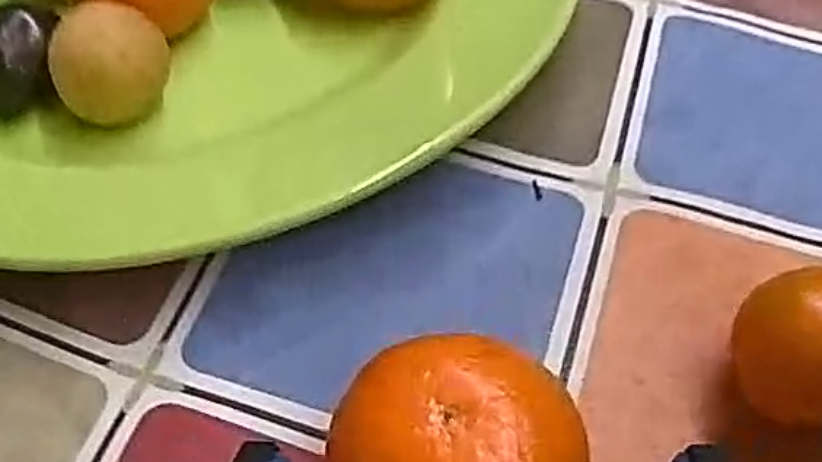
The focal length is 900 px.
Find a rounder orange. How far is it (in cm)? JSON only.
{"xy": [456, 459], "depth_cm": 12.2}
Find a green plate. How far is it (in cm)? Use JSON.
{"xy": [490, 5], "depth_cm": 21.5}
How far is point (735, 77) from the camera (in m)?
0.226
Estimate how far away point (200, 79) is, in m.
0.211
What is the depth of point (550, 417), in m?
0.130
